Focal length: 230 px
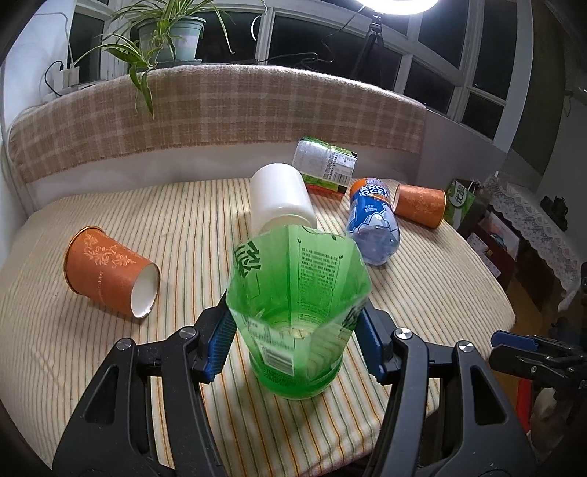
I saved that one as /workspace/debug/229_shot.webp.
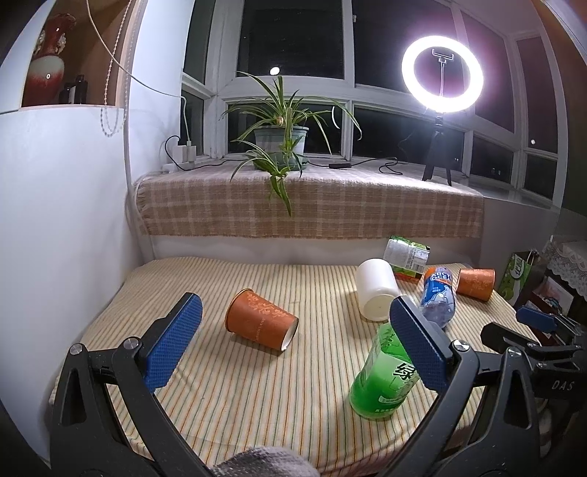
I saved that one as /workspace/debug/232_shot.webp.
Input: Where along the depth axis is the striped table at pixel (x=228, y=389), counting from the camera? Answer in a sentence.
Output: Looking through the camera, the striped table at pixel (x=228, y=389) is about 0.224 meters away.
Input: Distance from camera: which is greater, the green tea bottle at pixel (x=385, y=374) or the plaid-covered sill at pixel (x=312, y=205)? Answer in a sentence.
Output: Comparing the green tea bottle at pixel (x=385, y=374) with the plaid-covered sill at pixel (x=312, y=205), the object at greater depth is the plaid-covered sill.
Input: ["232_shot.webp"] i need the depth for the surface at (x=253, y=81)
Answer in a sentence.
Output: The surface at (x=253, y=81) appears at a camera distance of 1.013 meters.
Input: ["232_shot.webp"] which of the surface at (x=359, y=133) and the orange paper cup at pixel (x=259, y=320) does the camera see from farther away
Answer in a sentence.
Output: Of the surface at (x=359, y=133) and the orange paper cup at pixel (x=259, y=320), the one sitting further away is the surface at (x=359, y=133).
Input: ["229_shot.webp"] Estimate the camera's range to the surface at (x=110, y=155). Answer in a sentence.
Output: The estimated depth of the surface at (x=110, y=155) from the camera is 0.276 meters.
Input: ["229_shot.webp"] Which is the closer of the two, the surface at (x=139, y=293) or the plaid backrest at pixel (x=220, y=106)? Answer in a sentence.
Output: Comparing how far the surface at (x=139, y=293) and the plaid backrest at pixel (x=220, y=106) are from the camera, the nearer is the surface at (x=139, y=293).
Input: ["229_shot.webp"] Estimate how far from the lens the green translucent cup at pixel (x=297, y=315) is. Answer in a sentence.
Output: The picture puts the green translucent cup at pixel (x=297, y=315) at a depth of 0.143 meters.
